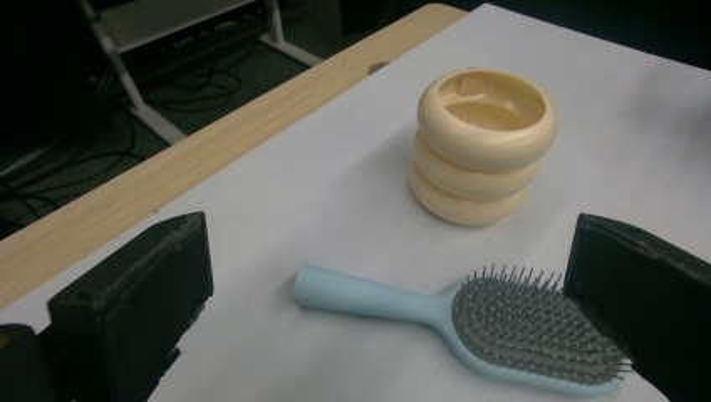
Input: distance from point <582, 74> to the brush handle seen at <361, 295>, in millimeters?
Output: 427
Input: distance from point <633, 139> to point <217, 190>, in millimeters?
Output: 436
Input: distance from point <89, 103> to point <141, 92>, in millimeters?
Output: 448
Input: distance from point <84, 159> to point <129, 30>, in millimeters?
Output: 522
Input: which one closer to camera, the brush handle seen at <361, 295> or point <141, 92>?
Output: brush handle seen at <361, 295>
